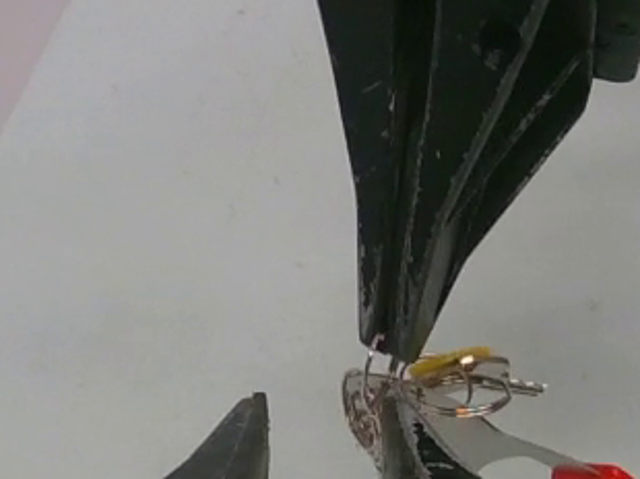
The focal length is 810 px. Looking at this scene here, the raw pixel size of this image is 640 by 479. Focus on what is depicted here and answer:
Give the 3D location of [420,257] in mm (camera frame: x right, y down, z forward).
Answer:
(21, 4, 169)

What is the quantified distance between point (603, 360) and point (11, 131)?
0.576 meters

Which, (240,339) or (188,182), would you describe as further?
(188,182)

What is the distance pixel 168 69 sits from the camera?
2.301 feet

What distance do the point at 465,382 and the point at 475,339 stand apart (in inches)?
9.81

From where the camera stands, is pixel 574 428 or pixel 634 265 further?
pixel 634 265

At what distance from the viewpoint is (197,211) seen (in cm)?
59.1

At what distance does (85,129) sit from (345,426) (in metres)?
0.393

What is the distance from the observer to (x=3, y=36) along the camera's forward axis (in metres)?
0.764

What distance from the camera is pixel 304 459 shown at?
445 millimetres

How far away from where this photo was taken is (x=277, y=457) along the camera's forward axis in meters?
0.453

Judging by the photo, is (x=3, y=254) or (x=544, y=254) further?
(x=3, y=254)

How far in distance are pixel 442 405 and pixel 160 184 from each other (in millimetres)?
468

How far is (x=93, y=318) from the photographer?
0.580 meters

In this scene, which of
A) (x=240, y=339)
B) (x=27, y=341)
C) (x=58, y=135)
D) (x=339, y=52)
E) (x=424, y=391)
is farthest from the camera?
(x=58, y=135)

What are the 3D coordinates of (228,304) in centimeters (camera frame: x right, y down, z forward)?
(-6.0, 4.3, 53.1)

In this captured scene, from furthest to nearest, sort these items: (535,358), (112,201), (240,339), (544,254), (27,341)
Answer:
1. (112,201)
2. (27,341)
3. (240,339)
4. (544,254)
5. (535,358)

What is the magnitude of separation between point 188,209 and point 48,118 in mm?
222

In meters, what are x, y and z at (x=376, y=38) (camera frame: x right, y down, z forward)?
(0.010, -0.036, 0.150)

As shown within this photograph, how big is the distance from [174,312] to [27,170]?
0.819 feet

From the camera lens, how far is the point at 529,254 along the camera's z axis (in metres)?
0.451

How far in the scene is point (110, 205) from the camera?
63.8 centimetres

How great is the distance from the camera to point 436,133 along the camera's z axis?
154 millimetres
